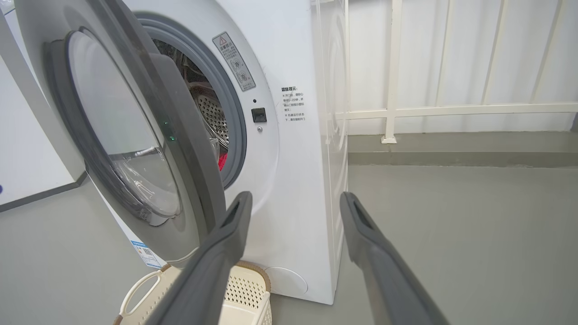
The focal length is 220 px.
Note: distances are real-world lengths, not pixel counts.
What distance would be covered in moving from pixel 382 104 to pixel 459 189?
2.042ft

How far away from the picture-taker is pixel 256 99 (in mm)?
343

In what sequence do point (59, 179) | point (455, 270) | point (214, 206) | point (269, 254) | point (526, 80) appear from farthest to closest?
point (59, 179), point (526, 80), point (455, 270), point (269, 254), point (214, 206)

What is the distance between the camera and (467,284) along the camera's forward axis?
21.44 inches

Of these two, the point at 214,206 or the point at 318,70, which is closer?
the point at 214,206

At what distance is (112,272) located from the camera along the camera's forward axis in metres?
0.76

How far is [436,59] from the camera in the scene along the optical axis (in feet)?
3.55

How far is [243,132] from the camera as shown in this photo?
1.249 ft

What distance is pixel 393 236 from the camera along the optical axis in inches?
28.50

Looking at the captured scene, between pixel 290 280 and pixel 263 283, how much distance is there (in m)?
0.07

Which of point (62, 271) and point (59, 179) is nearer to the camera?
point (62, 271)

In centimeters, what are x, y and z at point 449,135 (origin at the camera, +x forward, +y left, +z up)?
(119.9, -89.6, 25.1)

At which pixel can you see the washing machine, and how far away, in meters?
(293, 181), 0.374 meters

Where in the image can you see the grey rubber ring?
(241,130)

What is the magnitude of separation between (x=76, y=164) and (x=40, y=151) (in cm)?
23.3

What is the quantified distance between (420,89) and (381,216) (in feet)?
2.63

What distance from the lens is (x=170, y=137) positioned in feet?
0.64

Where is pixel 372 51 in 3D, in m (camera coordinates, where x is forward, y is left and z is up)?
(1.169, -0.453, 0.691)

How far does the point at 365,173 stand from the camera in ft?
3.65
